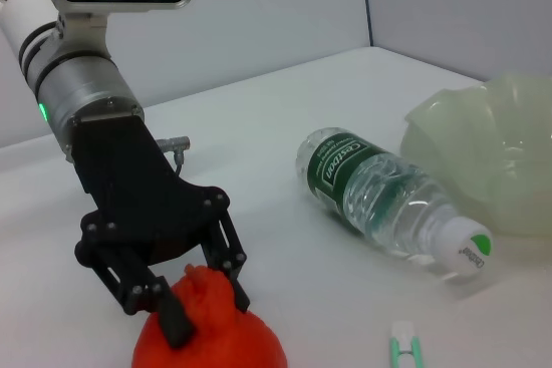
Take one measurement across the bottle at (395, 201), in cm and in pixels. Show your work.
Actual size ≈ 5.9 cm
Edges: (367, 237), (420, 170)
Size in the image = √((420 - 367)² + (237 - 170)²) = 85 px
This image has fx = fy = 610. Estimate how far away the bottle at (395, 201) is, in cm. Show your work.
Distance = focal length × actual size / size in the image = 610 × 5.9 / 85 = 42.3 cm
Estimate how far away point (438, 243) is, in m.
0.356
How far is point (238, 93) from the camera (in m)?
0.809
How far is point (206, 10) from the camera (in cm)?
81.8
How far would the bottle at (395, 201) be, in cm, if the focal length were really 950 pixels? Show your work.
Distance = focal length × actual size / size in the image = 950 × 5.9 / 85 = 65.9 cm
